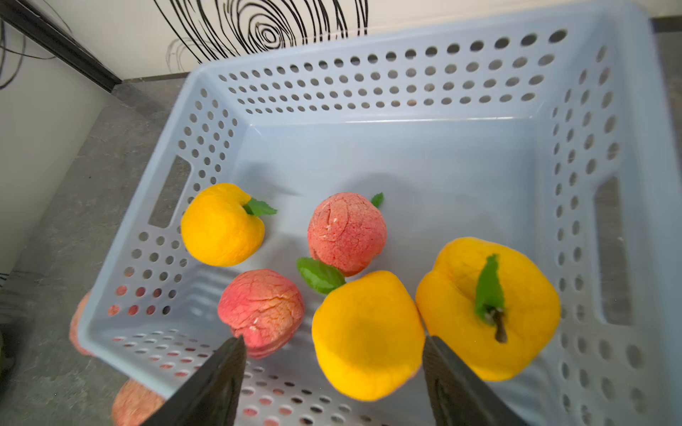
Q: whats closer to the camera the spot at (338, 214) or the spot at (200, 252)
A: That would be the spot at (338, 214).
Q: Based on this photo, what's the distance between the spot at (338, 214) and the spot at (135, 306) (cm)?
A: My estimate is 20.2 cm.
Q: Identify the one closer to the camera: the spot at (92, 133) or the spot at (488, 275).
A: It looks like the spot at (488, 275) is nearer.
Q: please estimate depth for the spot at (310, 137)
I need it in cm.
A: Around 27.3 cm.
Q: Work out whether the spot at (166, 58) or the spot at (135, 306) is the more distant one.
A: The spot at (166, 58) is the more distant one.
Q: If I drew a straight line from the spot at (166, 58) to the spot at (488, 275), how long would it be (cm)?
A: The distance is about 58.3 cm.
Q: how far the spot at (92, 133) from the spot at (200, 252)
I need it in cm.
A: Close to 47.0 cm.
